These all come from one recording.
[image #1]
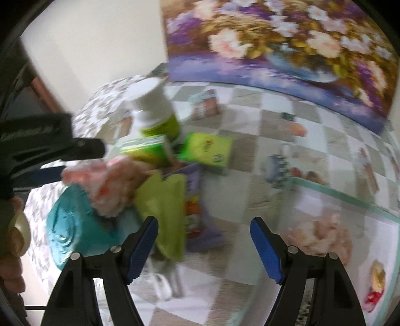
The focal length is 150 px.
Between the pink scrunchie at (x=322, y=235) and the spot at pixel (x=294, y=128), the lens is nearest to the pink scrunchie at (x=322, y=235).
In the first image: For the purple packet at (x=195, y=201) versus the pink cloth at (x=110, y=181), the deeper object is the purple packet.
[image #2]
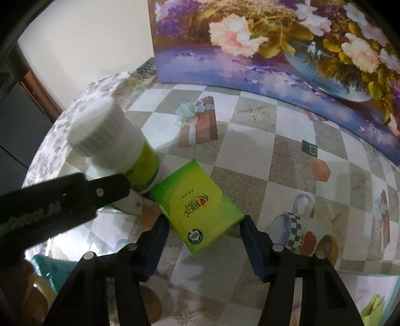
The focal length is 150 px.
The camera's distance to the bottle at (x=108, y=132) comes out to 9cm.
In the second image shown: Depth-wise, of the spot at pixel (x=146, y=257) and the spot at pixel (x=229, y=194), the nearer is the spot at pixel (x=146, y=257).
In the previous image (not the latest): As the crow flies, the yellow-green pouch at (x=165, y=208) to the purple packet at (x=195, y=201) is 3cm.
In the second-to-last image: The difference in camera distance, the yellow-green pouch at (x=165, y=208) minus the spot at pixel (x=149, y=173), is -3cm.
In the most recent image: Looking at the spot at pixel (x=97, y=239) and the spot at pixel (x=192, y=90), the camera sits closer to the spot at pixel (x=97, y=239).
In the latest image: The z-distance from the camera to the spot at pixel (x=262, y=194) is 15cm.
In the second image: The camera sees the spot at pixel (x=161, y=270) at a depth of 13cm.
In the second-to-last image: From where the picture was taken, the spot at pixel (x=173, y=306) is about 13cm away.
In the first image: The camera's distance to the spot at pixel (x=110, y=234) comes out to 13cm.
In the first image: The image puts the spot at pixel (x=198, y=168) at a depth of 19cm.
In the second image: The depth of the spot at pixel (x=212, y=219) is 10cm.
